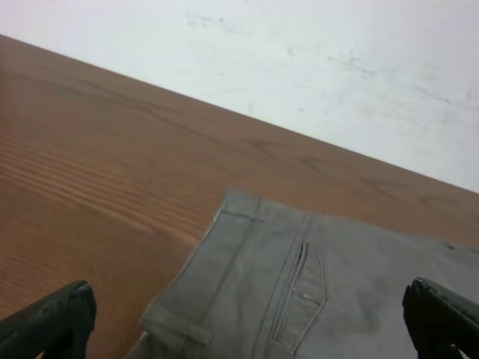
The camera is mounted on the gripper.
Does aligning the hand with the grey shorts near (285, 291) involve moving right? (Y/N)
=> Y
what's the forward distance to the grey shorts from the fingertips along the tool axis
Measure in mm.
=> around 156 mm
